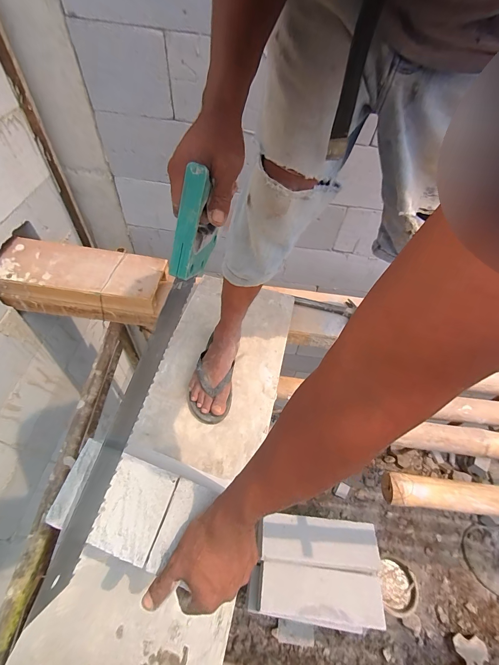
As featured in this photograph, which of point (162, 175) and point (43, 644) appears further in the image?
point (162, 175)

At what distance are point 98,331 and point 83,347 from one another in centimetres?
13.5

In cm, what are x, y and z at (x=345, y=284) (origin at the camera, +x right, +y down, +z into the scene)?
(45.7, -22.9, 144.8)

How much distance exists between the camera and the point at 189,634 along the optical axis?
0.49 metres

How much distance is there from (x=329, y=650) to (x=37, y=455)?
2.01 metres

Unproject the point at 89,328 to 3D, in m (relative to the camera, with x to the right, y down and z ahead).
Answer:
(-0.797, -0.020, 1.515)

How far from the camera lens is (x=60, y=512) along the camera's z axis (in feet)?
1.19

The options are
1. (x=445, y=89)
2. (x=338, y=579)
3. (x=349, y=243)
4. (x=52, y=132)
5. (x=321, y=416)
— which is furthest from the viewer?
(x=338, y=579)

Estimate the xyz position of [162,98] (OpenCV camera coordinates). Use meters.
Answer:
(-0.262, -0.709, 0.920)

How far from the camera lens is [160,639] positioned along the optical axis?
0.48 meters

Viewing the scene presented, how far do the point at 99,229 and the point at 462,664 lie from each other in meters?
3.13

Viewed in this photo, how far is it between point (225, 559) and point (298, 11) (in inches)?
24.78

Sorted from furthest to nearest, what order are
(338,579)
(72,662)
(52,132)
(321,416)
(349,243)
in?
1. (338,579)
2. (349,243)
3. (52,132)
4. (72,662)
5. (321,416)

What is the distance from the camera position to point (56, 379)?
127.5cm

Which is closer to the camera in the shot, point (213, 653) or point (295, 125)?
point (295, 125)

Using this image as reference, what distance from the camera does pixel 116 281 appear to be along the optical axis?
932mm

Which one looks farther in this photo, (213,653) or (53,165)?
(53,165)

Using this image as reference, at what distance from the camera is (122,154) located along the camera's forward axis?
3.415ft

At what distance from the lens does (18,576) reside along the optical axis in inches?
24.62

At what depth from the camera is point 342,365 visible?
0.665 ft

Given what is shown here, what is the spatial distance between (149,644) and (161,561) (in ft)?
0.90

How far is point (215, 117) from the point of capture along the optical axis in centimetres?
31.2

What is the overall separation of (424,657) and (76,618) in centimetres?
249.2
